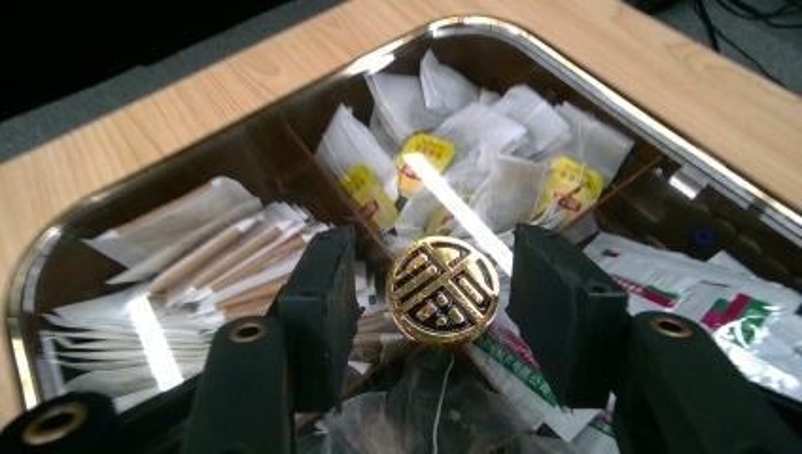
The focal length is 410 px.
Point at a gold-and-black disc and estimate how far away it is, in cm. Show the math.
Position in the image: (441, 279)
Endpoints: (442, 237), (442, 343)
Span in the image = 343 − 237 = 106 px
True span ≈ 3.1 cm
Distance from the camera = focal length × true span / span in the image = 410 × 3.1 / 106 = 12.0 cm
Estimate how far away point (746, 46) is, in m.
1.254
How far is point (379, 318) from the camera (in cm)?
14.5
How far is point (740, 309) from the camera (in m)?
0.148
